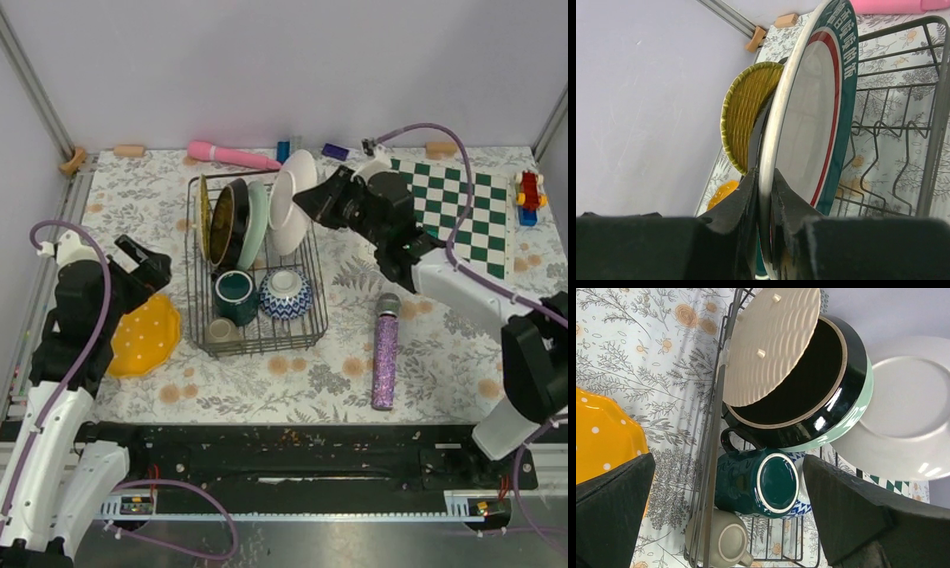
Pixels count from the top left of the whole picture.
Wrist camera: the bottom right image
How far sideways must you move the gripper to be aligned with the teal mug at <759, 481>? -> right 3 cm
How much more forward travel do the fingers need to be level with the teal mug at <759, 481>? -> around 5 cm
Would you say the small grey cup at <723, 544> is less than 10 cm from the gripper's fingertips? Write 1 for yes and 0 for no. -> 0
